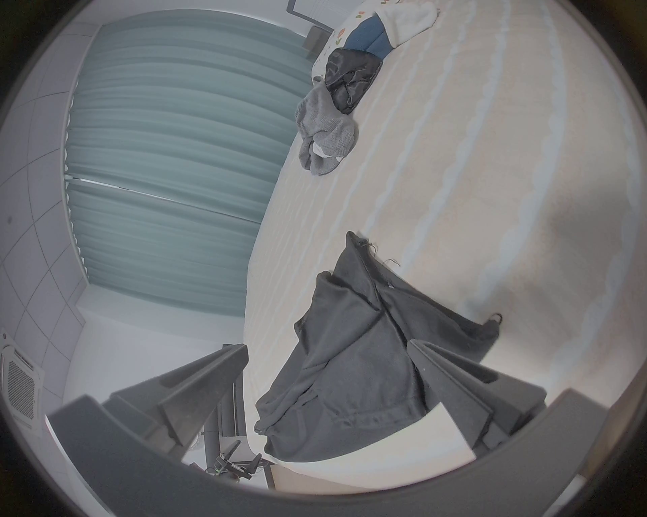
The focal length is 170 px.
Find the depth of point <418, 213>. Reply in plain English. The range from the camera to point <418, 213> is 0.159 meters.
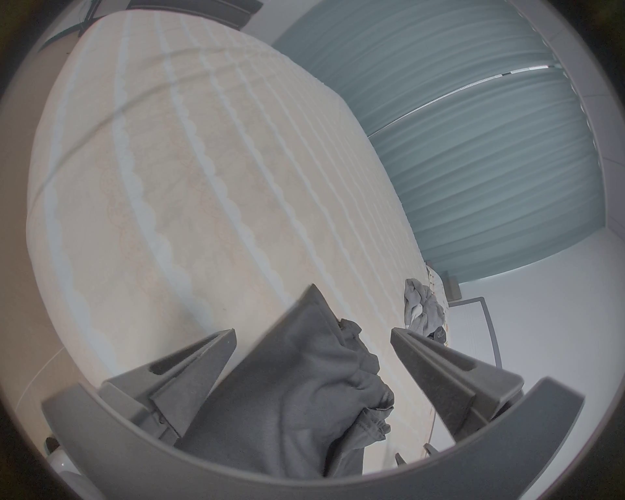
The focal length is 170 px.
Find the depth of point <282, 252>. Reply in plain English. The range from the camera to point <282, 252> is 0.193 meters.
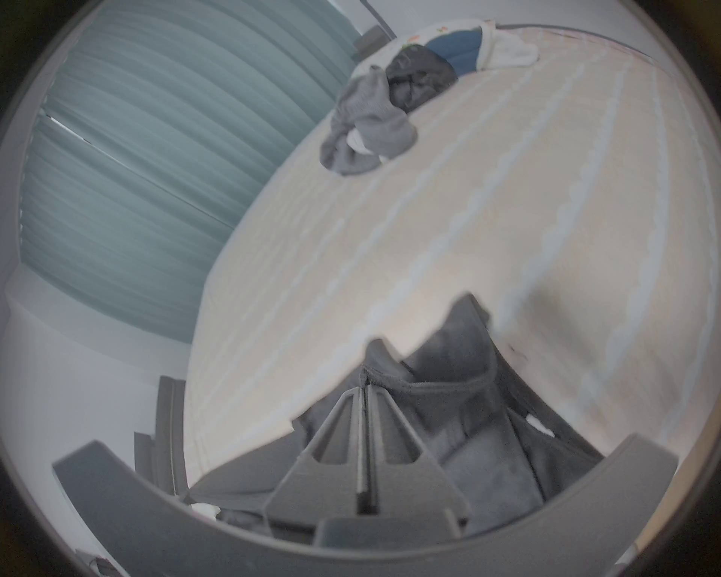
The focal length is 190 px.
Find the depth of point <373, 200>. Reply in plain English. The range from the camera to point <373, 200> is 0.249 meters.
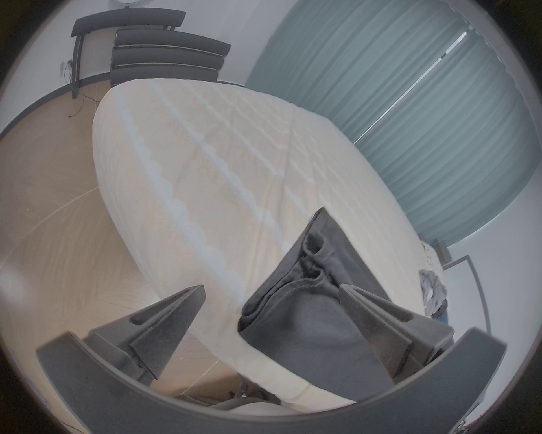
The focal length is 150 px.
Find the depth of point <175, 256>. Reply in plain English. The range from the camera to point <175, 256> is 0.110 meters.
